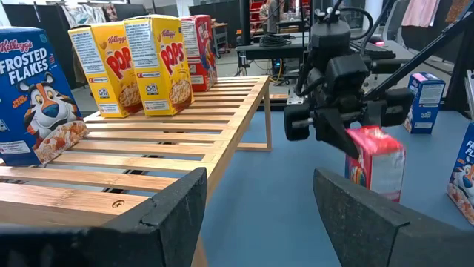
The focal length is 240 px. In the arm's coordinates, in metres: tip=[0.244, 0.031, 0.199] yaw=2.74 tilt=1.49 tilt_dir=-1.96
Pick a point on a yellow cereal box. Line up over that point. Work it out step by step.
Yellow cereal box: at (99, 39)
Where the gripper would land: (265, 249)
Error right in the picture ≈ -0.183 m
Error up in the picture ≈ 0.229 m
Picture right, in the arm's axes = (cos(yaw), sin(yaw)) = (cos(2.74), sin(2.74)) = (-0.920, 0.391)
Picture up, in the arm's axes = (-sin(yaw), cos(yaw)) = (-0.391, -0.920)
Move = error right · picture right + error up · picture up = -0.183 · (-0.920, 0.391) + 0.229 · (-0.391, -0.920) = (0.079, -0.282) m
New position = tip + move = (0.244, 0.031) + (0.079, -0.282) = (0.323, -0.251) m
Length of the move = √(0.079² + (-0.282)²) = 0.293 m
Lined up to begin with (within 0.02 m)? 0.293 ≥ 0.02, so no
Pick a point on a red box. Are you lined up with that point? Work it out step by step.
Red box: at (196, 25)
Where the gripper would land: (265, 249)
Error right in the picture ≈ -0.074 m
Error up in the picture ≈ 0.323 m
Picture right, in the arm's axes = (cos(yaw), sin(yaw)) = (cos(2.74), sin(2.74)) = (-0.920, 0.391)
Picture up, in the arm's axes = (-sin(yaw), cos(yaw)) = (-0.391, -0.920)
Move = error right · picture right + error up · picture up = -0.074 · (-0.920, 0.391) + 0.323 · (-0.391, -0.920) = (-0.058, -0.326) m
New position = tip + move = (0.244, 0.031) + (-0.058, -0.326) = (0.186, -0.295) m
Length of the move = √((-0.058)² + (-0.326)²) = 0.331 m
Lined up (within 0.02 m)? 0.331 ≥ 0.02, so no
